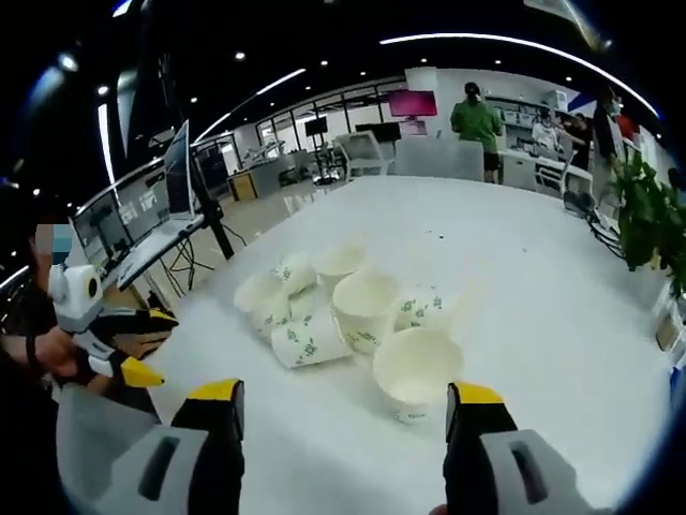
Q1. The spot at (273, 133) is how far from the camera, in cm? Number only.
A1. 471.3

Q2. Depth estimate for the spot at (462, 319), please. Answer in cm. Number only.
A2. 28.0

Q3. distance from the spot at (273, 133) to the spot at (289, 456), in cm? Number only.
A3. 614.3

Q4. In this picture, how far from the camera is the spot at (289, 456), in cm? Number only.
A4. 16.9

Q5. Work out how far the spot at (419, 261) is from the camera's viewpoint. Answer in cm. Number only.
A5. 41.1

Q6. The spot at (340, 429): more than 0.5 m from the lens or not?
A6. Nope.

